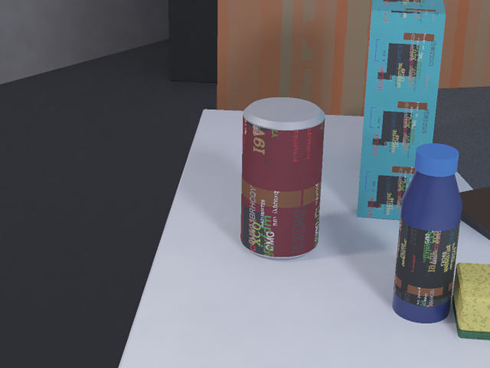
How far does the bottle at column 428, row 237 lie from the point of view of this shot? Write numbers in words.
seventy-two centimetres
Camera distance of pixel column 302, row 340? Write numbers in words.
seventy-three centimetres
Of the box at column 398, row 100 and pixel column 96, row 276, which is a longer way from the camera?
pixel column 96, row 276
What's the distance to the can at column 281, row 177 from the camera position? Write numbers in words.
eighty centimetres
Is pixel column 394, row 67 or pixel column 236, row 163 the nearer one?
pixel column 394, row 67
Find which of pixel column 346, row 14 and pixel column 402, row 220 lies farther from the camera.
pixel column 346, row 14
